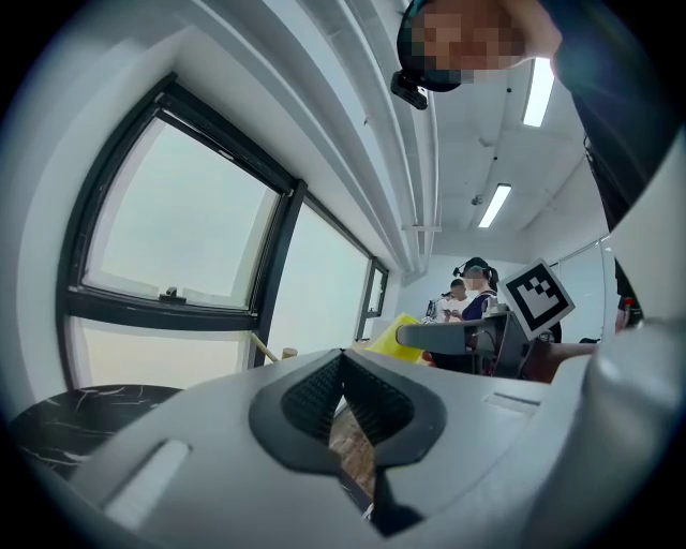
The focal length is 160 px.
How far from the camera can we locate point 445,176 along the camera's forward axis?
2204 mm

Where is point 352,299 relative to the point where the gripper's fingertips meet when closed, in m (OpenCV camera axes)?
(0.108, 0.323, 1.915)

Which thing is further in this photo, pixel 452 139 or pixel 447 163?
pixel 447 163

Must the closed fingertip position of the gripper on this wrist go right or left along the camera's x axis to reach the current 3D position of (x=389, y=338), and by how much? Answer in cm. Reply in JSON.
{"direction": "right", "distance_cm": 5.2}

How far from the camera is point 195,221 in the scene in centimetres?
56.1

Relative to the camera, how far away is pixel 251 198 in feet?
2.58

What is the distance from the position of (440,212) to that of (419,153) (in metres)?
0.92

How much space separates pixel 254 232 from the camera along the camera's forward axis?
0.84 m

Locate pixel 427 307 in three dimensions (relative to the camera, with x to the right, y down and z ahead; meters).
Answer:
(1.949, 0.861, 3.452)

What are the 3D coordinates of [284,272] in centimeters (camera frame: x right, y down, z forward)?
(-39.1, 1.9, 104.8)

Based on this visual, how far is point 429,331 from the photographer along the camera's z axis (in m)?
0.16

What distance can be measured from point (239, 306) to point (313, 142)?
940 mm

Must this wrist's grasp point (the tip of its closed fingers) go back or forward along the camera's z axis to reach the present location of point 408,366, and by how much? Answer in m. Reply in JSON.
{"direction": "back", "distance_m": 0.032}

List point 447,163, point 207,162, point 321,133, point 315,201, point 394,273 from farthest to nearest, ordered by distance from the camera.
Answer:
point 394,273 > point 447,163 > point 315,201 > point 321,133 > point 207,162

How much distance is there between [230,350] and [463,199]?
3942 mm

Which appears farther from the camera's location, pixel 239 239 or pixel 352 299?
pixel 352 299

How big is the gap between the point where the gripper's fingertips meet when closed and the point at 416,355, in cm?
12.7

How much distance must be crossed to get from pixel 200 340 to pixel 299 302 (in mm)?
705

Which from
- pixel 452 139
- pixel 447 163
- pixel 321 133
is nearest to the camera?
pixel 321 133

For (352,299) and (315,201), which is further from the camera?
(352,299)

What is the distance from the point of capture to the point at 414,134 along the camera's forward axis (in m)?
0.74

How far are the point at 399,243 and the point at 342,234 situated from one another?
983mm

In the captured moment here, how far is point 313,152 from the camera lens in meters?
0.71

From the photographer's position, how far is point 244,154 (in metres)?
0.62

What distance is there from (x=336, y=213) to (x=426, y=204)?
31.30 inches

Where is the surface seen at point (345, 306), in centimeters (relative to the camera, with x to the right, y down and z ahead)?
(3.2, 42.9, 189.0)

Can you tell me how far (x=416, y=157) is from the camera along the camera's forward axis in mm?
900
